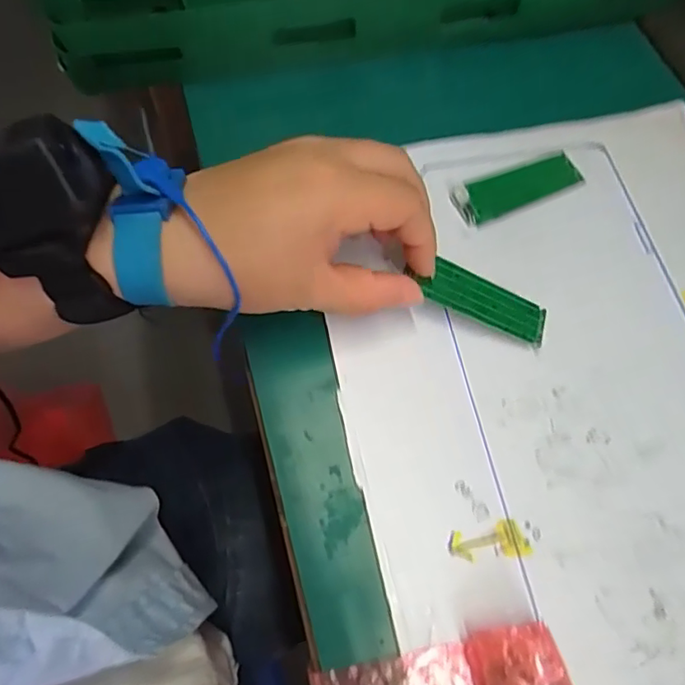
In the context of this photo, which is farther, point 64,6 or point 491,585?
point 64,6

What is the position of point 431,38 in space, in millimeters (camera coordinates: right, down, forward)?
(54, -186, 333)

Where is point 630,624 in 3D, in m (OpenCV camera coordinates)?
(0.115, 0.112, 0.217)

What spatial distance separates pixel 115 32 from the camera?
0.292 metres

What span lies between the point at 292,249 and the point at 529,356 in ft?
0.413

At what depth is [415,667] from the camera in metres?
0.207

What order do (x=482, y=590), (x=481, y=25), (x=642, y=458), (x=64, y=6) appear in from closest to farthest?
(x=482, y=590), (x=642, y=458), (x=64, y=6), (x=481, y=25)

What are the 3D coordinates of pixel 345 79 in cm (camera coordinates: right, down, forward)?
(0.2, -16.7, 34.6)

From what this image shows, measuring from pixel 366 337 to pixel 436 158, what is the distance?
0.123m

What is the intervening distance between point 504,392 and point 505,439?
0.072 ft

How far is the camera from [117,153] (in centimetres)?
18.9

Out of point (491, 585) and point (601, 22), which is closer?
point (491, 585)

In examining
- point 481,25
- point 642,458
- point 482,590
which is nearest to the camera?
point 482,590

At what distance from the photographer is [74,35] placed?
29.1 centimetres

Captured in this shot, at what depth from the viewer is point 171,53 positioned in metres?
0.309

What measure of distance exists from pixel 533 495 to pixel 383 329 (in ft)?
0.321

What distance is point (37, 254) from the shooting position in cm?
19.8

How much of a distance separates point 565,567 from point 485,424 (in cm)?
6.6

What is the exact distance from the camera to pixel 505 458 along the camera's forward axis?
24.3 cm

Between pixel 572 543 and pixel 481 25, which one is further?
pixel 481 25

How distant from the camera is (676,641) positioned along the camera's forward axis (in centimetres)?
21.5

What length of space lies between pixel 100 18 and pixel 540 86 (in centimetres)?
28.4

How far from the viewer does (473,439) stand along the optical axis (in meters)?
0.245
